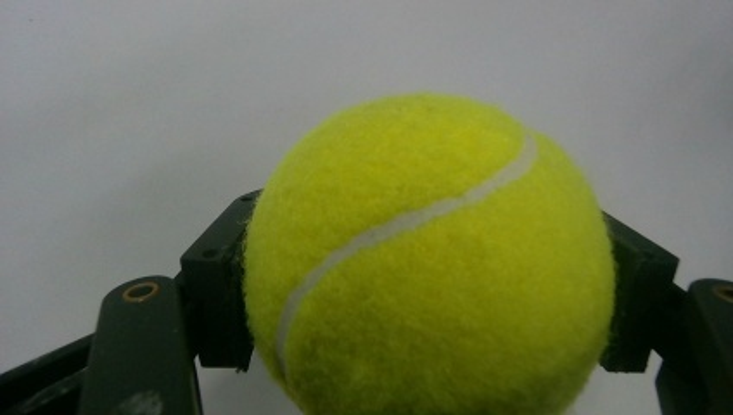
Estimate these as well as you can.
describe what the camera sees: A fuzzy yellow-green tennis ball with a pale curved seam is held between two black gripper fingers against a plain light grey background.
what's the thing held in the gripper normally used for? It's normally used for playing tennis.
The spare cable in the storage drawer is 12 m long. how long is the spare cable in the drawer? The spare cable is 12 m long.
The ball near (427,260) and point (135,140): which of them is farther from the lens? point (135,140)
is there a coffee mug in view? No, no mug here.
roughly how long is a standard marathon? About 42.2 km
